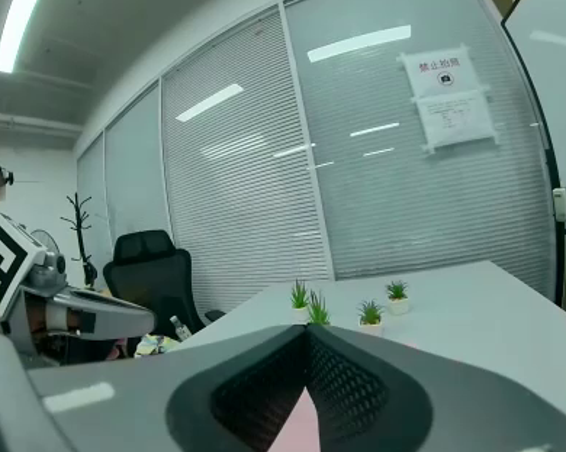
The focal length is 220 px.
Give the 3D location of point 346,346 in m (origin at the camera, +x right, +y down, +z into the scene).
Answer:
(0.025, 0.050, 0.081)

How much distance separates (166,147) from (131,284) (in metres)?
0.97

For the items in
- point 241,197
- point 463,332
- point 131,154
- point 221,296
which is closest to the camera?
point 463,332

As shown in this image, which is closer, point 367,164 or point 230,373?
point 230,373

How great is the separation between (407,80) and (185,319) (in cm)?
173.8

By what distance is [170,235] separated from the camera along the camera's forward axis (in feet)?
4.97

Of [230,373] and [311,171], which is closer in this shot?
[230,373]

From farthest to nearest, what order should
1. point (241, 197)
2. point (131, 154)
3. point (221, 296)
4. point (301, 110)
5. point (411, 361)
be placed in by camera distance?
1. point (131, 154)
2. point (221, 296)
3. point (241, 197)
4. point (301, 110)
5. point (411, 361)

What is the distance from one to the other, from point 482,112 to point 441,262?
688 millimetres

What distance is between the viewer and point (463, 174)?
726 millimetres

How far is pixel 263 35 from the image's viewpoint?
107.0cm

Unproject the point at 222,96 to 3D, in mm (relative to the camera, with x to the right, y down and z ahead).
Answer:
(-383, -788, 1219)

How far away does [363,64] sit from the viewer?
854mm

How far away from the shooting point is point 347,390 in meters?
0.07

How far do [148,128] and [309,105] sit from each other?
137.9 cm

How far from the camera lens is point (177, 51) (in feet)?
4.61

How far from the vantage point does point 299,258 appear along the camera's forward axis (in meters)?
1.09

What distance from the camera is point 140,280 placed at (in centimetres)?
116.8

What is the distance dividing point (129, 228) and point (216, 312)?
1.28m

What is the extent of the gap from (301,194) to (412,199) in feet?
1.70

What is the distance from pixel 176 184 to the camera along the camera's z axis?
1454 mm

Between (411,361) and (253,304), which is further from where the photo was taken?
(253,304)

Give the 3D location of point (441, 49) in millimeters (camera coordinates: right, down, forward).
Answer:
(699, -811, 673)
